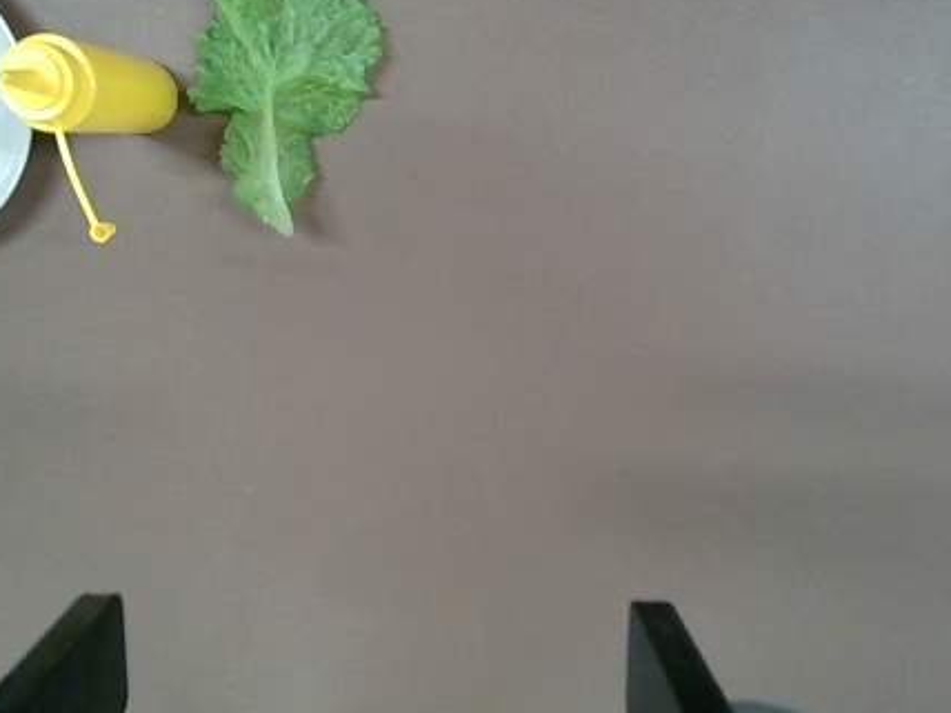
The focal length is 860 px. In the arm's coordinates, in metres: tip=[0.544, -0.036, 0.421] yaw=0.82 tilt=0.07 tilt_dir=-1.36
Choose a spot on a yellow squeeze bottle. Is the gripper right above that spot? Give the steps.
Yellow squeeze bottle: pixel (72, 87)
Going straight down, the gripper lands at: (443, 289)
Offset right in the image: about -0.177 m
Offset up in the image: about 0.124 m
Image right, in the arm's axes = (cos(yaw), sin(yaw)) = (cos(0.82), sin(0.82)) = (0.682, 0.731)
Image up, in the arm's axes = (-sin(yaw), cos(yaw)) = (-0.731, 0.682)
Move = offset right * image right + offset up * image up = -0.177 * (0.682, 0.731) + 0.124 * (-0.731, 0.682) = (-0.211, -0.045) m
Goal = tip + move = (0.544, -0.036) + (-0.211, -0.045) = (0.333, -0.081) m
Length of the move = sqrt((-0.211)^2 + (-0.045)^2) = 0.216 m
Lined up (within 0.02 m)? 0.216 >= 0.02, so no
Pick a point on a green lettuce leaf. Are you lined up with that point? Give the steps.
Green lettuce leaf: pixel (289, 47)
Going straight down, the gripper lands at: (443, 289)
Offset right in the image: about -0.094 m
Offset up in the image: about 0.157 m
Image right, in the arm's axes = (cos(yaw), sin(yaw)) = (cos(0.82), sin(0.82)) = (0.682, 0.731)
Image up, in the arm's axes = (-sin(yaw), cos(yaw)) = (-0.731, 0.682)
Move = offset right * image right + offset up * image up = -0.094 * (0.682, 0.731) + 0.157 * (-0.731, 0.682) = (-0.179, 0.038) m
Goal = tip + move = (0.544, -0.036) + (-0.179, 0.038) = (0.365, 0.002) m
Length of the move = sqrt((-0.179)^2 + 0.038^2) = 0.183 m
Lined up (within 0.02 m)? 0.183 >= 0.02, so no
